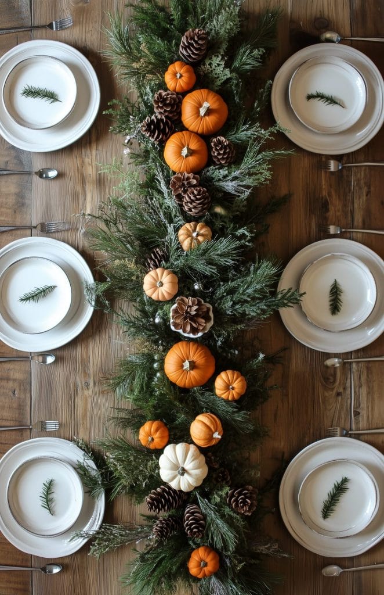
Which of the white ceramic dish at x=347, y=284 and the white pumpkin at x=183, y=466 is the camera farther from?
white ceramic dish
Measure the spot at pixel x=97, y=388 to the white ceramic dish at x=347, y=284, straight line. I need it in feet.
2.3
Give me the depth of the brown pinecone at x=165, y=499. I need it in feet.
4.4
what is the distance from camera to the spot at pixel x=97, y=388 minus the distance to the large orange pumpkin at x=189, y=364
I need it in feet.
1.0
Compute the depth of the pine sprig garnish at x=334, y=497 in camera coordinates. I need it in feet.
5.0
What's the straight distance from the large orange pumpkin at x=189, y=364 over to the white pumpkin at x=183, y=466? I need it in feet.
0.7
